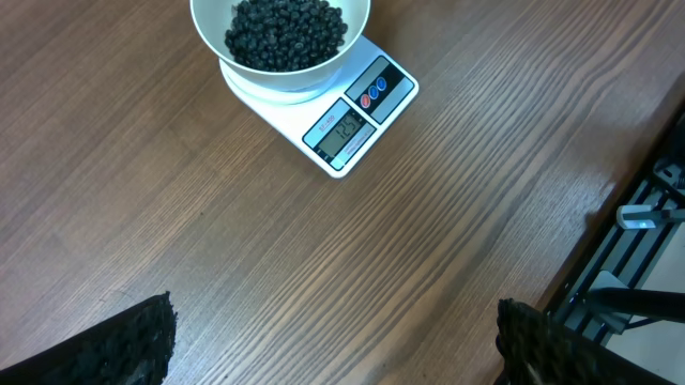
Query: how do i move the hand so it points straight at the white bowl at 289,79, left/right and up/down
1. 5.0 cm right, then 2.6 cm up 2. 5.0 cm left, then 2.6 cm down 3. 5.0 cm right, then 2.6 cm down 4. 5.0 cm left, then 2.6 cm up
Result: 4
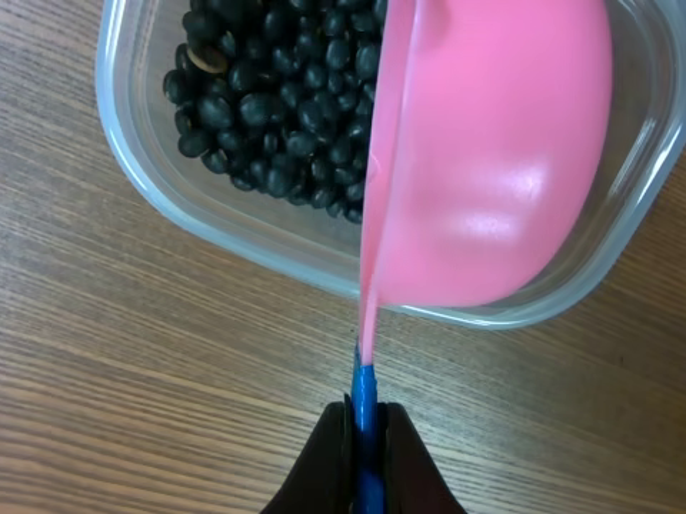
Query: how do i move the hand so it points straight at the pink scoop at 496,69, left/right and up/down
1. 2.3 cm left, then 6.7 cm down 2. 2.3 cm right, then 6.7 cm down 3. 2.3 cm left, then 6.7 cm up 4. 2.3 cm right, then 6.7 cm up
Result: 4
